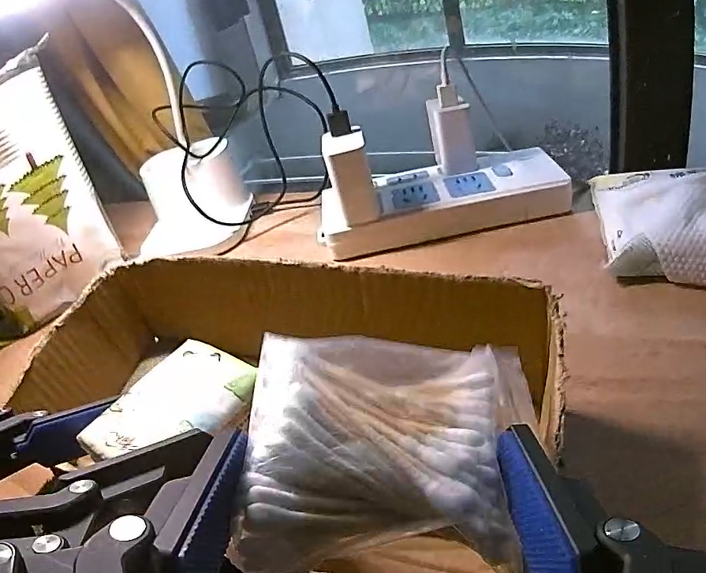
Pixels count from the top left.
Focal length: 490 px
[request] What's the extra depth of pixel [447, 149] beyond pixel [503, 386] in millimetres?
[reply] Approximately 221 mm
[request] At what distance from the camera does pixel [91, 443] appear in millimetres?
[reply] Approximately 147 mm
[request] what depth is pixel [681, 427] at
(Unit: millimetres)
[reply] Approximately 184 mm
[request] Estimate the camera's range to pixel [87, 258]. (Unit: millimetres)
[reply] Approximately 379 mm
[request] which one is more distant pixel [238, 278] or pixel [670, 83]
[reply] Pixel [670, 83]
